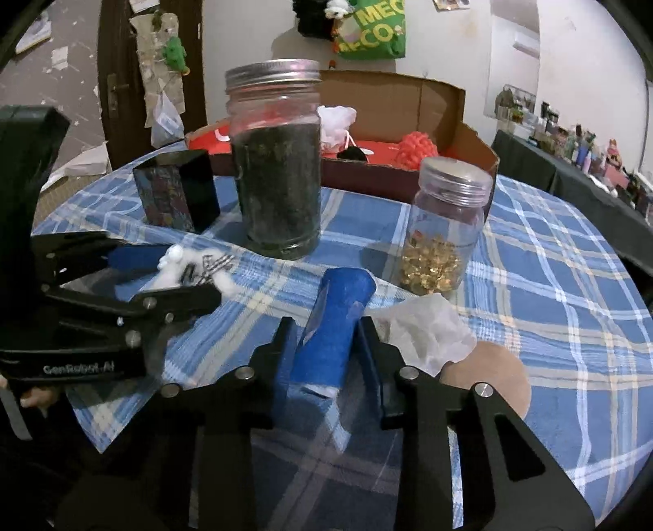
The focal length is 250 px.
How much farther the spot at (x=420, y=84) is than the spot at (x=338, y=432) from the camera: 0.25 meters.
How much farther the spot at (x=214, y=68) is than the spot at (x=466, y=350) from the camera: 1.11 meters.
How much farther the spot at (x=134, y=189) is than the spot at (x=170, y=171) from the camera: 0.14 meters.
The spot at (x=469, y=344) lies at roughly 0.10 meters from the camera.
